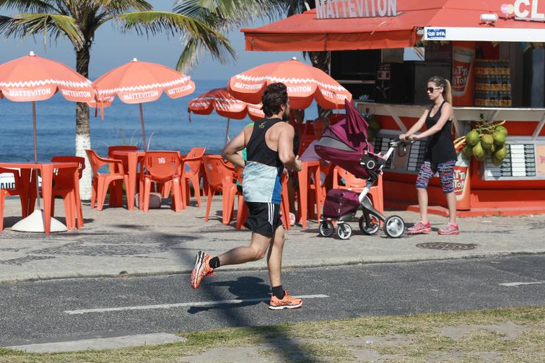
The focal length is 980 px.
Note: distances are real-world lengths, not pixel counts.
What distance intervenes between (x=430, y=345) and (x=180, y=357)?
1.61 meters

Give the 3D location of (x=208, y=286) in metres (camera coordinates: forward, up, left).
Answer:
(8.75, -0.93, 0.57)

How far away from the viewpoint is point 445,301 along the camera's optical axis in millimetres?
8127

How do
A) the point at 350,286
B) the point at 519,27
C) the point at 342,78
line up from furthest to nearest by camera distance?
1. the point at 342,78
2. the point at 519,27
3. the point at 350,286

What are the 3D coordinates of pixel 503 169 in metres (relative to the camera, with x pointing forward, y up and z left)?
(14.26, 0.18, -3.34)

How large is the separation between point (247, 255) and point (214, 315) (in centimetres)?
52

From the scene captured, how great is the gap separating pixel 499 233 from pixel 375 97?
4698 mm

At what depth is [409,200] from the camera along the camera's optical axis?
49.4ft

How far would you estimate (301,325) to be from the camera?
6950mm

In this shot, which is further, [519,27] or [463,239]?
[519,27]

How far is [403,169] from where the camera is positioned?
49.1 feet

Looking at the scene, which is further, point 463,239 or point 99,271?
point 463,239

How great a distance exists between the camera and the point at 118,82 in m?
14.7

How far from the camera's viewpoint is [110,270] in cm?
922

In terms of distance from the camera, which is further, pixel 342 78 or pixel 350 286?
pixel 342 78

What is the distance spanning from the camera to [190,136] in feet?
248

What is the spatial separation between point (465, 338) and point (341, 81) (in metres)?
11.5

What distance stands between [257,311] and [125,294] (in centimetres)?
129

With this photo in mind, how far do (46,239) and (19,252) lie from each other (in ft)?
4.13

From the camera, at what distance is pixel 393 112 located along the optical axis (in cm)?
1499

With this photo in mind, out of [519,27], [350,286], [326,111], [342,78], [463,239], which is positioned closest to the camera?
[350,286]

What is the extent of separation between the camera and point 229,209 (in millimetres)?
13054

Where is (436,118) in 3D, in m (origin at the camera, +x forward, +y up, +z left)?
(11.77, 0.75, -1.96)
